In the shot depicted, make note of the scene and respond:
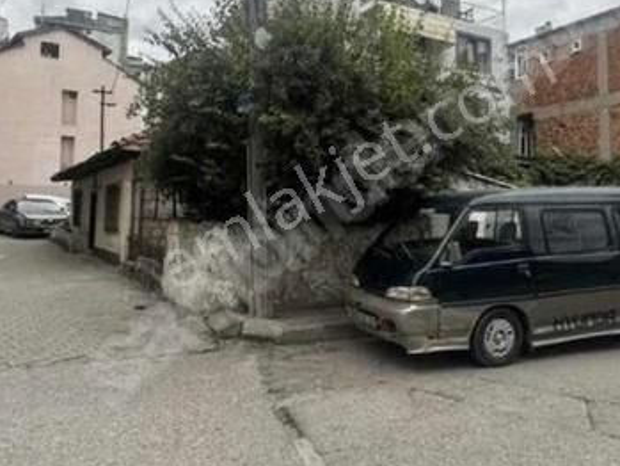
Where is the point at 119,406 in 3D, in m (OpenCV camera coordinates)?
(-1.60, 1.47, 5.65)

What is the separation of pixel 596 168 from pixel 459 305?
574 inches

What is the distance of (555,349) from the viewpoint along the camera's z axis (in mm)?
7648

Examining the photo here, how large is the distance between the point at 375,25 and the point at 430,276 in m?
3.81

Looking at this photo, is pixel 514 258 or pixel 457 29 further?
pixel 457 29

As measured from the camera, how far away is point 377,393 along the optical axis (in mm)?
5917

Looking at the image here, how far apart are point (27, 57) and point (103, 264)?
72.2 feet

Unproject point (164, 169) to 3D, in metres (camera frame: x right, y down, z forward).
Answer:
(-2.20, -1.00, 9.77)

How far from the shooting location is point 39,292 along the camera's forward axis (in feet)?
39.5

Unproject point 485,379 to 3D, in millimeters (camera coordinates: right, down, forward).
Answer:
(1814, 1480, 6292)

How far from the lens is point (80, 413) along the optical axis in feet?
17.9

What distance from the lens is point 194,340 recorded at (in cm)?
832

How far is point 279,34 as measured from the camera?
7.95 m

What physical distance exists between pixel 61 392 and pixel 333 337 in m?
3.43

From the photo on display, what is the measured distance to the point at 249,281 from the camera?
29.7ft

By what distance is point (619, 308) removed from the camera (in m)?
7.51

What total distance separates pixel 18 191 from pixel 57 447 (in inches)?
1293

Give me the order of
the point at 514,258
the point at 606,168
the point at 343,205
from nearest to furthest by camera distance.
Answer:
the point at 514,258
the point at 343,205
the point at 606,168

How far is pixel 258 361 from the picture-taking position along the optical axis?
727 centimetres

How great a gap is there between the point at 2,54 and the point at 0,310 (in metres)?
28.1

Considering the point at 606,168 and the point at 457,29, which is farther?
the point at 457,29

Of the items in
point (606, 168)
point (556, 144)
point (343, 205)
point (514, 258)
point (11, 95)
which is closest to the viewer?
point (514, 258)

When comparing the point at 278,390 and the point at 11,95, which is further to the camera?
the point at 11,95
